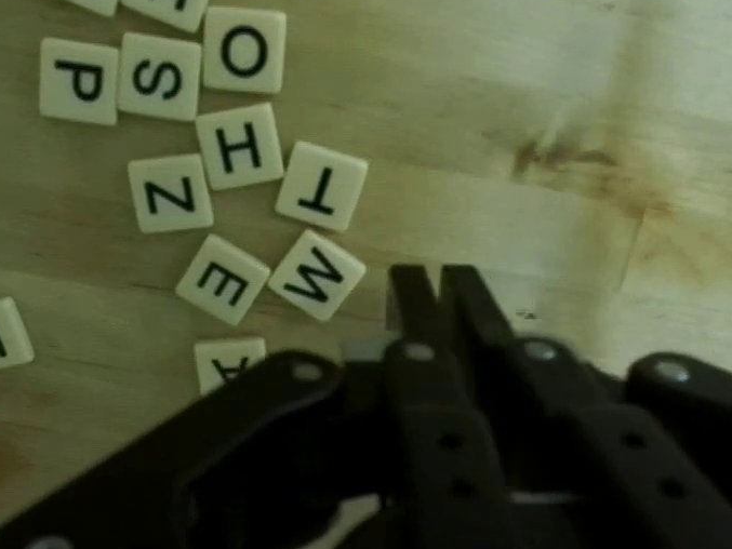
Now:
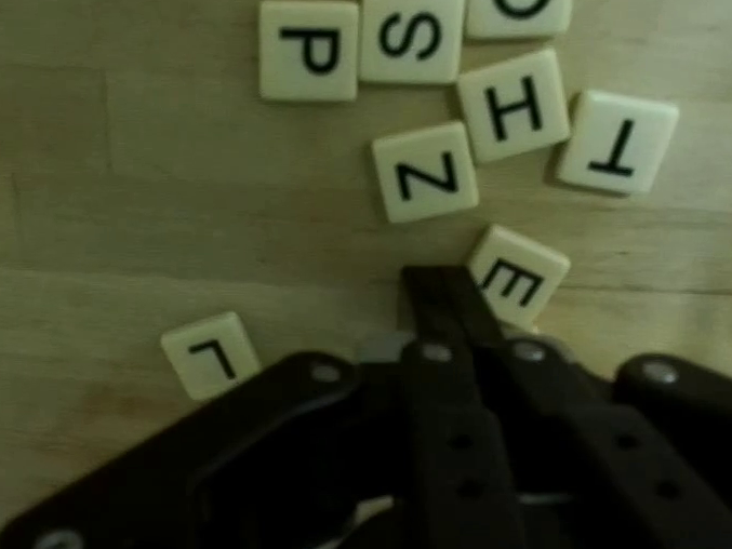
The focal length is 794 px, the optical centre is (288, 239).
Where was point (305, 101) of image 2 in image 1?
[75, 121]
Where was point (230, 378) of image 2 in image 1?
[2, 356]
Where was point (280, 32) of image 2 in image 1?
[55, 64]
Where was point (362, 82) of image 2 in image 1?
[120, 112]
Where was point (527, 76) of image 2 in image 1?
[248, 122]
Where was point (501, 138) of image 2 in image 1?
[228, 171]
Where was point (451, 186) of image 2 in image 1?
[189, 206]
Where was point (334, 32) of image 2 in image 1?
[98, 69]
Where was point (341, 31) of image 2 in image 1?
[103, 69]
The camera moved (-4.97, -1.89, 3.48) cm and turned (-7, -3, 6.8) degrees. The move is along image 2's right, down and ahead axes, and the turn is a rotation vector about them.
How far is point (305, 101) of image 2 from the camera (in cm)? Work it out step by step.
In image 1: (75, 121)
Lens distortion: small
Corrected for the turn = (75, 121) rotated by (7, 3, -6.8) degrees = (96, 46)
Parallax in x = 96 - 305 = -209 px
Pixels from centre = 96 - 288 = -192 px
Depth = (focal length × move right - pixels from centre × move ahead) / parallax = (794 × (-4.97) - (-192) × 3.48) / (-209) = (-3946.18 - (-668.16)) / (-209) = -3278.02 / (-209) = 15.7 cm
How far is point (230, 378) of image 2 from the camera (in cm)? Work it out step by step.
In image 1: (2, 356)
Lens distortion: small
Corrected for the turn = (2, 356) rotated by (7, 3, -6.8) degrees = (61, 287)
Parallax in x = 61 - 230 = -169 px
Pixels from centre = 61 - 288 = -227 px
Depth = (focal length × move right - pixels from centre × move ahead) / parallax = (794 × (-4.97) - (-227) × 3.48) / (-169) = (-3946.18 - (-789.96)) / (-169) = -3156.22 / (-169) = 18.7 cm
